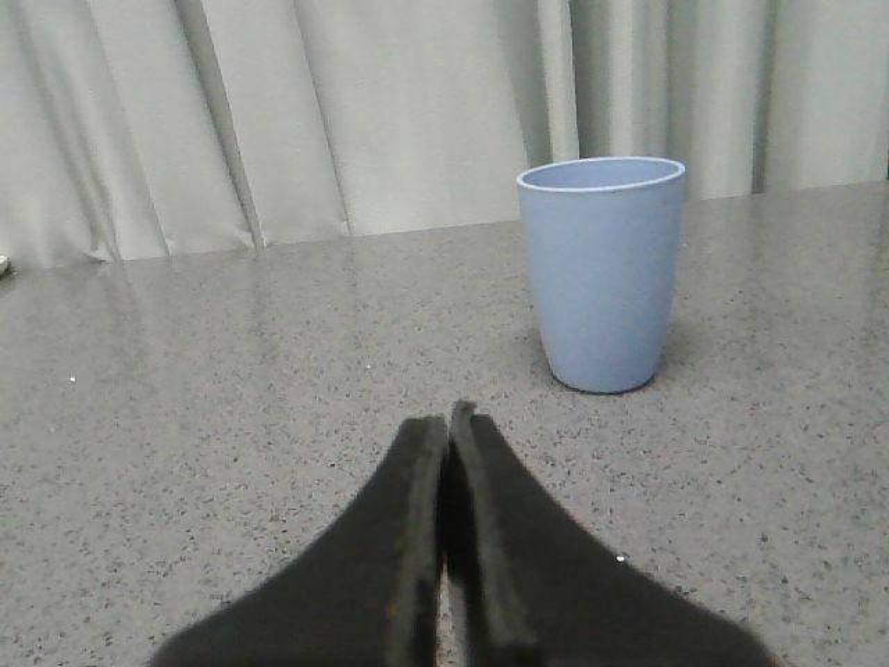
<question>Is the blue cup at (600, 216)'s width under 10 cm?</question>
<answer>Yes</answer>
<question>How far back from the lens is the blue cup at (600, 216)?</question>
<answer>11.6 in</answer>
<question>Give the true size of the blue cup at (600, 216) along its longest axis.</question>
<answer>4.8 in</answer>
